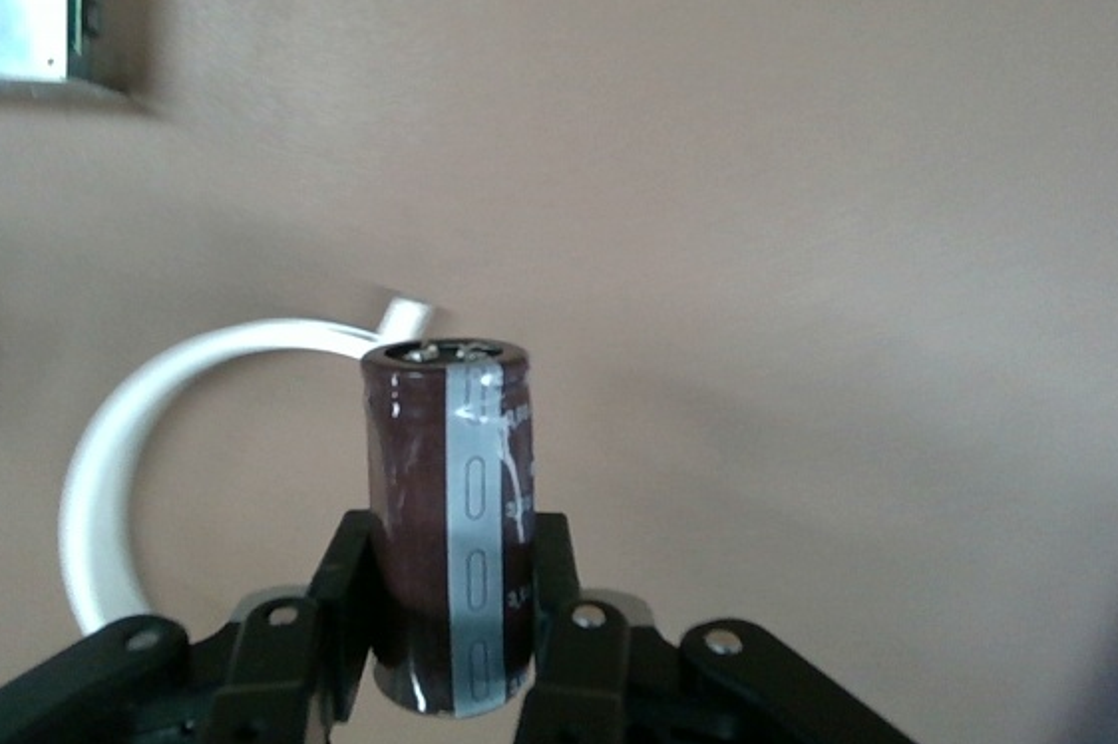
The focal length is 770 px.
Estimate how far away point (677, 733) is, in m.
0.106
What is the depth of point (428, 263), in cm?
28.3
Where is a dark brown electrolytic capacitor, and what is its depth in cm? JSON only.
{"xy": [448, 400], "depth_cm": 12.5}
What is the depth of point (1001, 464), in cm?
28.1
